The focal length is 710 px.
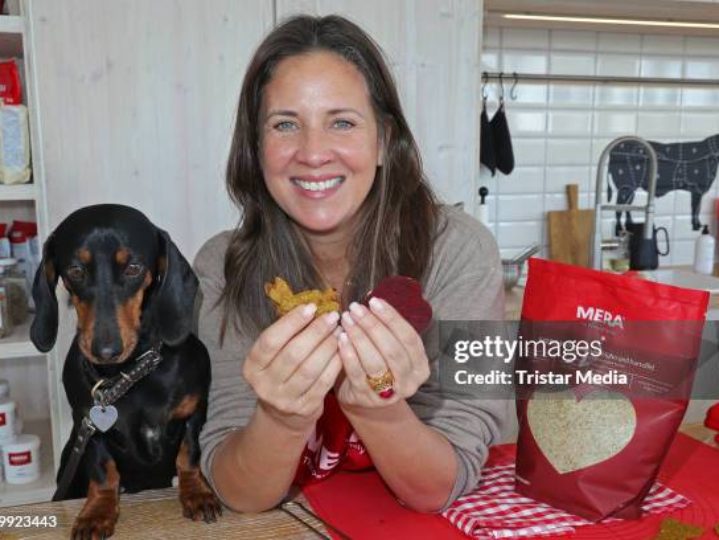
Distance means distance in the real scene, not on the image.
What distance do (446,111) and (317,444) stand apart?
1205mm

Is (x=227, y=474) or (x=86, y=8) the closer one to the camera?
(x=227, y=474)

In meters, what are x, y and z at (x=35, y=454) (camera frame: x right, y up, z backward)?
(-0.79, -0.45, -1.75)

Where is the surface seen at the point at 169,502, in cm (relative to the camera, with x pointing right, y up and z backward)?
(-24, -29, -89)

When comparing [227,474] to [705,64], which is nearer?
[227,474]

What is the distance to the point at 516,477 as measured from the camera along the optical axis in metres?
0.90

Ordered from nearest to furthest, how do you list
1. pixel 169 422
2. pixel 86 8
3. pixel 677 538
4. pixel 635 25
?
1. pixel 677 538
2. pixel 169 422
3. pixel 86 8
4. pixel 635 25

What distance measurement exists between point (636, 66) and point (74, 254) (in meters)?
2.23

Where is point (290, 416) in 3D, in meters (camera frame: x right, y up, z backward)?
(-0.08, -0.17, -0.82)

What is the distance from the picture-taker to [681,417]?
2.60 feet

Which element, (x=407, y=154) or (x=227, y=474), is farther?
(x=407, y=154)

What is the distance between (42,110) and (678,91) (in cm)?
216

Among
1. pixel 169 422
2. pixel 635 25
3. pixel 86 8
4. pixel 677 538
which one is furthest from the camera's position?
pixel 635 25

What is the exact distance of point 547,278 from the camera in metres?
0.89

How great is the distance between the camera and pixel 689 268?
104 inches

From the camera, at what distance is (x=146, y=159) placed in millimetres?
1699

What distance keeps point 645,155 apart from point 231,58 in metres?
1.59

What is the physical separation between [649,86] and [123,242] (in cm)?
221

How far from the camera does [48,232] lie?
64.9 inches

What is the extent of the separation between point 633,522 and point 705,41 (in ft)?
7.68

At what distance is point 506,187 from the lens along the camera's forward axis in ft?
8.14

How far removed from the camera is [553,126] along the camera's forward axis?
8.18 ft

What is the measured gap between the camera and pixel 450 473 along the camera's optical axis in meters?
0.86
